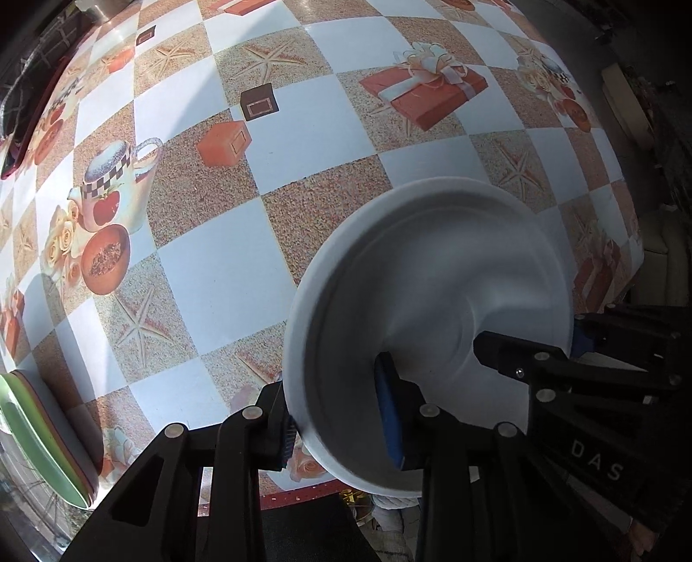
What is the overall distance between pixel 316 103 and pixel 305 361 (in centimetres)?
12.7

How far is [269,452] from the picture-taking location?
0.209 ft

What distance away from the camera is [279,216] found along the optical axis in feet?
0.39

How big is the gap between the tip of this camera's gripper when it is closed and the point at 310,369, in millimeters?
49

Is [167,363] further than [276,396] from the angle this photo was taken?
Yes

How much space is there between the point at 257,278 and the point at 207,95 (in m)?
0.11

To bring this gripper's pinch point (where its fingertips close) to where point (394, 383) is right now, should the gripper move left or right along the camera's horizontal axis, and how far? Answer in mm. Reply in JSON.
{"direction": "right", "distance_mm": 20}

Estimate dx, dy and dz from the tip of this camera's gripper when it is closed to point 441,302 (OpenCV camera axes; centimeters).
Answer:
(4.8, -3.1, -1.3)

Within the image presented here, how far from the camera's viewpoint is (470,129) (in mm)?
124

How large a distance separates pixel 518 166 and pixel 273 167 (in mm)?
150

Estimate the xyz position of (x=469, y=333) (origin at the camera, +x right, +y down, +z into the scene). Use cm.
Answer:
(6.5, 2.0, 12.2)

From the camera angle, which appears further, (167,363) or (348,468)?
(167,363)

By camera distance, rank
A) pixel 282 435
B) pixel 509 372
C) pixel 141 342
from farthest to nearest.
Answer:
pixel 141 342 → pixel 509 372 → pixel 282 435

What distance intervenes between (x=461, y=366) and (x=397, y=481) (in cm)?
6.5

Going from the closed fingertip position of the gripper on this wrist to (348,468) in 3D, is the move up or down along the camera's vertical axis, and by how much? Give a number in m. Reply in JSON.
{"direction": "down", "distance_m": 0.029}

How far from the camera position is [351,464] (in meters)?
0.09

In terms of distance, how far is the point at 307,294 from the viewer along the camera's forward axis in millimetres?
77

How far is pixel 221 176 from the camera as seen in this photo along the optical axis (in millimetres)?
114

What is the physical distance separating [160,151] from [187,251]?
6.3cm

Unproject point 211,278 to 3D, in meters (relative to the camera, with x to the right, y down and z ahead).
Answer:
(-0.062, -0.008, 0.118)

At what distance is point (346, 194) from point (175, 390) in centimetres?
13.8

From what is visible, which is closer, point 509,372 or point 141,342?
point 509,372

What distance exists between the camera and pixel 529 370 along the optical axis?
7.8 cm

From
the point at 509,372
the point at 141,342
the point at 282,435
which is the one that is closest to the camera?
the point at 282,435

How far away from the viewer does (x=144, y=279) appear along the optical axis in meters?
0.11

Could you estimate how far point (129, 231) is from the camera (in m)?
0.11

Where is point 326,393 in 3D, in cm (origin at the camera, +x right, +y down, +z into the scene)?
(-0.5, 3.6, 9.3)
